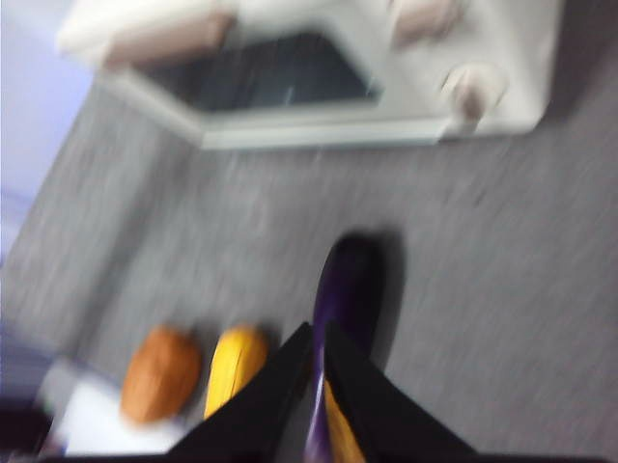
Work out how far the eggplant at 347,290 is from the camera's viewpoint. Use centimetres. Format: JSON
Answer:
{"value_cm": 30.9}
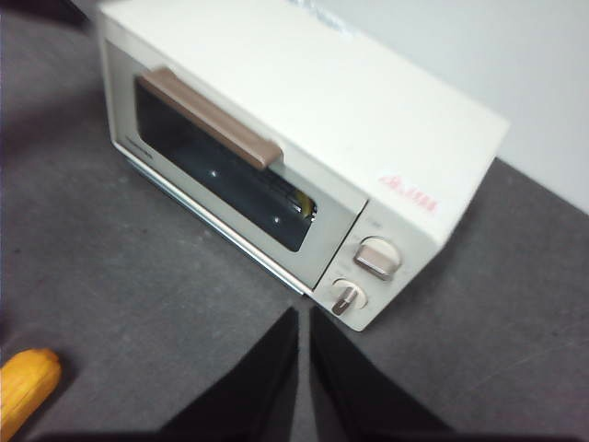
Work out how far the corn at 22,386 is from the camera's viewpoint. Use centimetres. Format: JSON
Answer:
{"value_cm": 31.9}
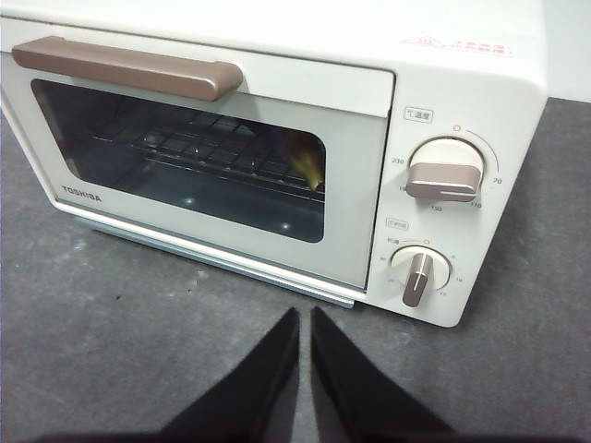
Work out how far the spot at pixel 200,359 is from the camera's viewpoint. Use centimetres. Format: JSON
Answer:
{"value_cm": 29.9}
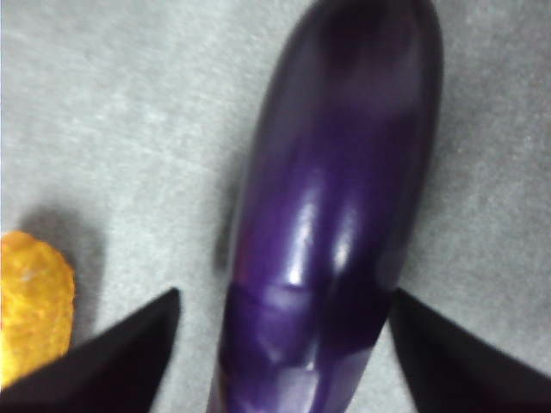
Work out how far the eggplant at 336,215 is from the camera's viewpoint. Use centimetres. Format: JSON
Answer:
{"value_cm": 8.1}
